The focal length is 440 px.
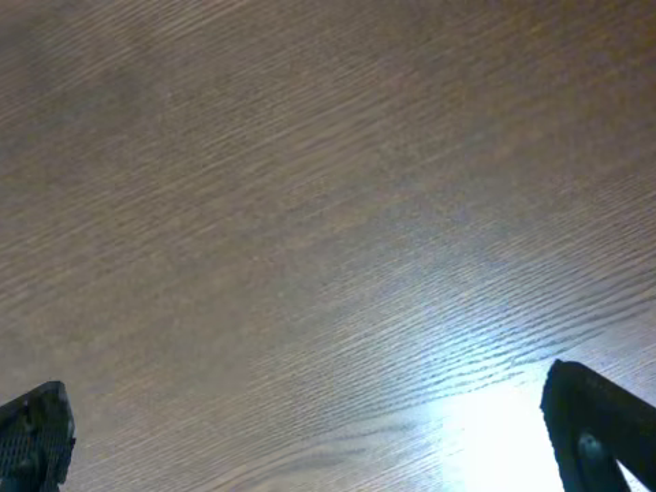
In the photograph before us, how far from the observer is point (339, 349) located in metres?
0.27

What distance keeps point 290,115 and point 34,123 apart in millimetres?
147

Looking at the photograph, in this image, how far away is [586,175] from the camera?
28.6 cm

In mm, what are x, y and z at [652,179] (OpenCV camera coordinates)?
(200, -41, 292)

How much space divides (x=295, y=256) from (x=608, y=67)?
0.22 meters

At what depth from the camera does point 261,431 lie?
0.891ft

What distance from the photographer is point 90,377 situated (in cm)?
25.4

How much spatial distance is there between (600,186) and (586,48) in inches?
3.28

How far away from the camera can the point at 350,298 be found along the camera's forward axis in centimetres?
27.2

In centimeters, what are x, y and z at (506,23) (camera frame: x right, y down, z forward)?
(10.5, -13.1, 27.1)

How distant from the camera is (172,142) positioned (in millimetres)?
249

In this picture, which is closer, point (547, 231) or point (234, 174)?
point (234, 174)

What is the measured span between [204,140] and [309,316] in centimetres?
12.2

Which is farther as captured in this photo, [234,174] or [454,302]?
[454,302]

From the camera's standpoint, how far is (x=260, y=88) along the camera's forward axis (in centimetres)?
25.3

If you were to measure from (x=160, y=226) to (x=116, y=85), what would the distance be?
84mm

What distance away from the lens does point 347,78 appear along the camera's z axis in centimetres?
26.0

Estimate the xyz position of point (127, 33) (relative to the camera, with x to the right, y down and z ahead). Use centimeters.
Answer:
(-11.4, -12.1, 24.0)

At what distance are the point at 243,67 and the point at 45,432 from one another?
0.729 ft

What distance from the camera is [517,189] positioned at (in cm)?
28.1
